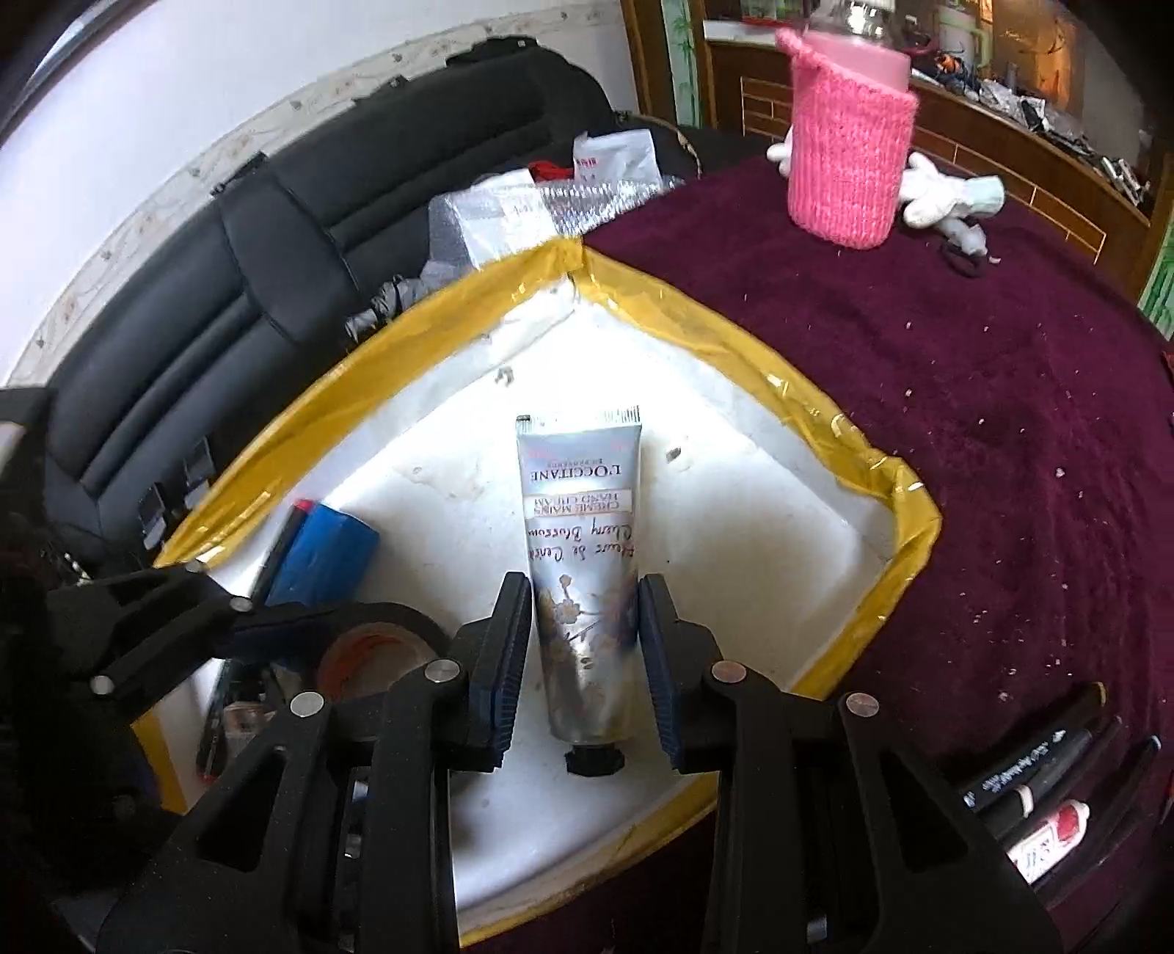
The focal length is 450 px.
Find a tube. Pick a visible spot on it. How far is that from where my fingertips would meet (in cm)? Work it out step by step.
Where the fingertips would meet: at (585, 603), depth ~ 12.9 cm
Tube: at (580, 468), depth ~ 10.6 cm
Ahead = object depth - fingertip depth = 10.6 - 12.9 = -2.3 cm
Right of the fingertips ~ -0.1 cm
Down from the fingertips ~ -3.9 cm
Distance = sqrt(ahead**2 + right**2 + down**2) = sqrt((-2.3)**2 + (-0.1)**2 + (-3.9)**2) = 4.5 cm
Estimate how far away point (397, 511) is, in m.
0.177
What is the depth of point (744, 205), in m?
0.265
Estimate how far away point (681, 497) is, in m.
0.158
